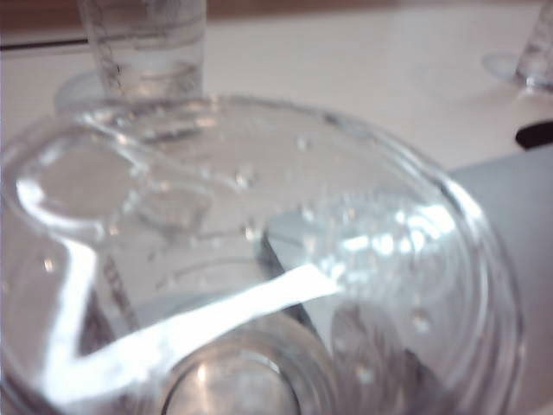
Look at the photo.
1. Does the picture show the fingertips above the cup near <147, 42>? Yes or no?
No.
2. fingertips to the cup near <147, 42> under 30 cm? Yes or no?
Yes.
